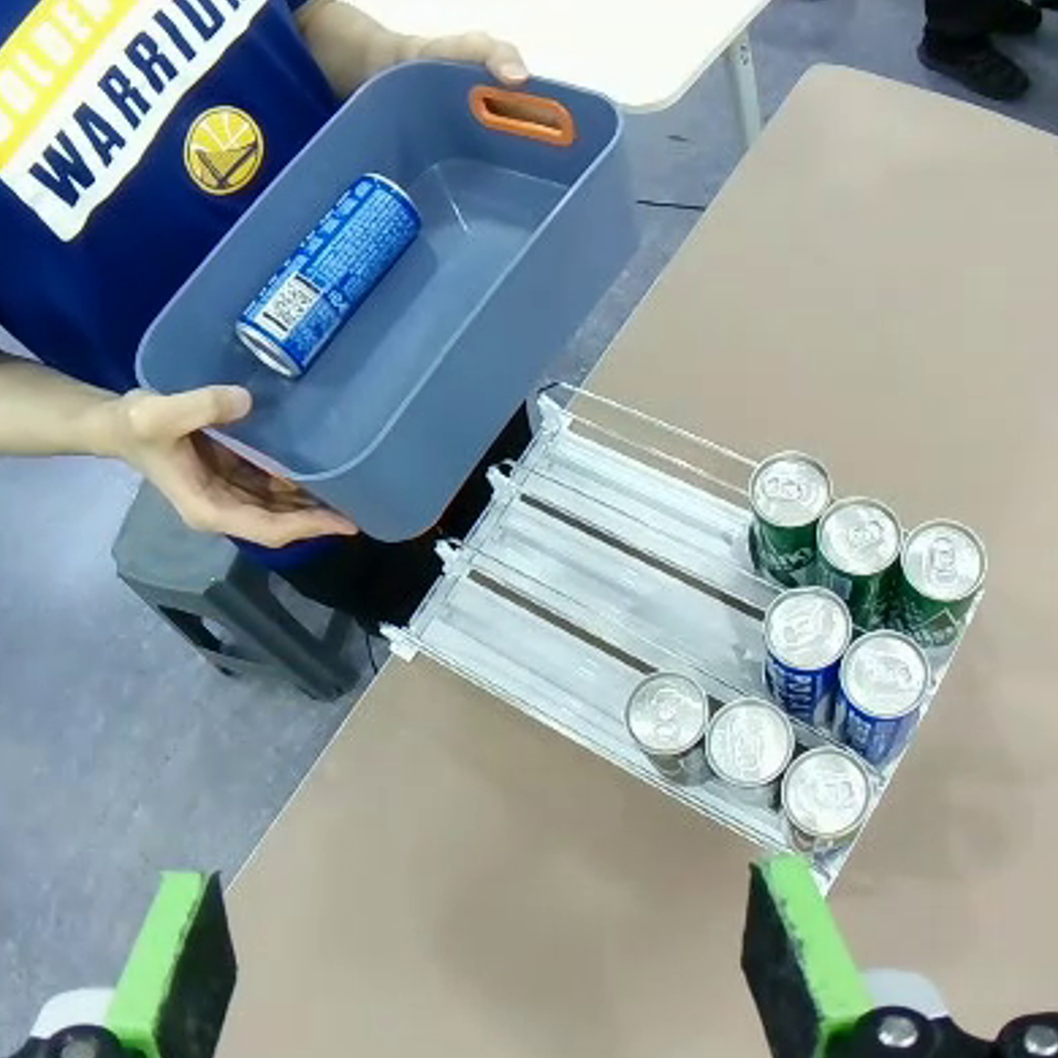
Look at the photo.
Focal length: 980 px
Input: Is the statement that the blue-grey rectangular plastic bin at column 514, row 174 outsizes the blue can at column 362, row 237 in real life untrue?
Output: No.
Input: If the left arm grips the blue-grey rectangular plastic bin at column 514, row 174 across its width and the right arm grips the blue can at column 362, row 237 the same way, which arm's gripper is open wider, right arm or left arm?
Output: Left arm.
